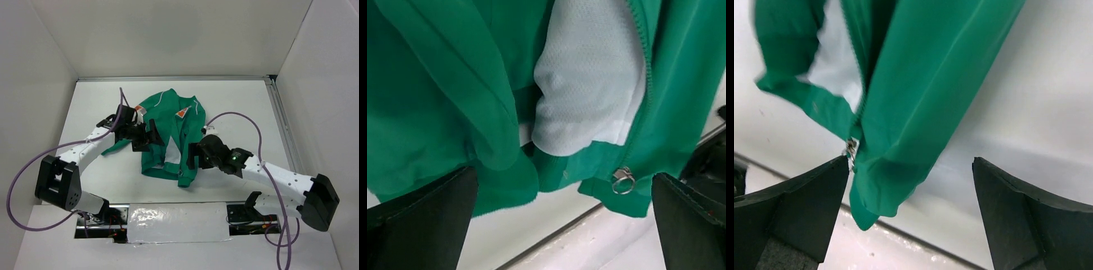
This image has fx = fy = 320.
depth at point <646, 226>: 52.0 centimetres
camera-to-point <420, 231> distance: 10.1 centimetres
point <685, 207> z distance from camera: 9.9 centimetres
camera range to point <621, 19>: 18.7 centimetres
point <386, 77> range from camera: 15.9 centimetres
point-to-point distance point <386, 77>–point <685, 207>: 14.3 centimetres
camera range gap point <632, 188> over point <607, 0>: 10.7 centimetres
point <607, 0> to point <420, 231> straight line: 15.0 centimetres
